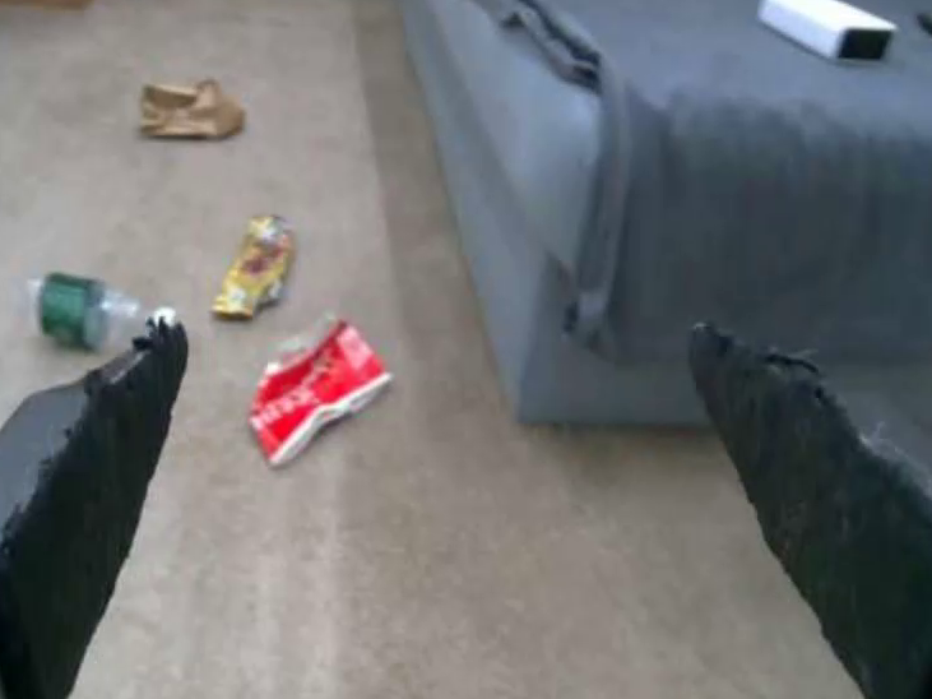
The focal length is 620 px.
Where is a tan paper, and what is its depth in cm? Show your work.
Pixel: (193, 112)
Edges: (140, 109), (242, 109)
Size in pixels = 242 - 140 = 102 px
True size ≈ 17.7 cm
Distance from the camera = focal length * true size / size in pixels = 620 * 17.7 / 102 = 107.6 cm
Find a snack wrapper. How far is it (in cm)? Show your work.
Pixel: (328, 374)
Edges: (253, 426), (368, 344)
Size in pixels = sqrt((368 - 253)^2 + (426 - 344)^2) = 141 px
True size ≈ 15.5 cm
Distance from the camera = focal length * true size / size in pixels = 620 * 15.5 / 141 = 68.2 cm
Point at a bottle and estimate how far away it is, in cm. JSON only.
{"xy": [82, 313], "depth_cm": 71.1}
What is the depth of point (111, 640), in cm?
51.8
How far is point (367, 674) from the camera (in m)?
0.519
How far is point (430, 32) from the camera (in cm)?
111.7
